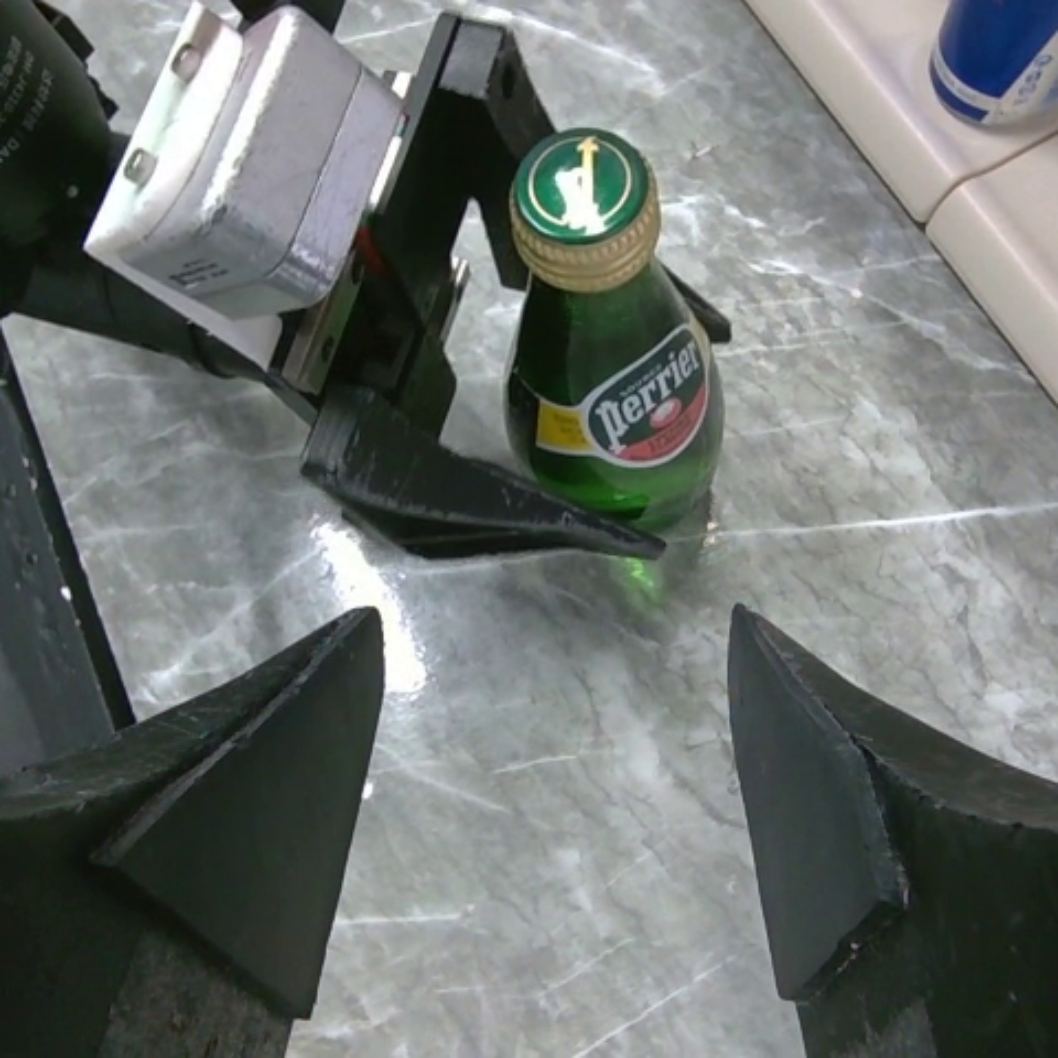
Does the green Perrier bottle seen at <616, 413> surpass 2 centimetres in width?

yes

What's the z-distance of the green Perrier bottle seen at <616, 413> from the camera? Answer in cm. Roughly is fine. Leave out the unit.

21

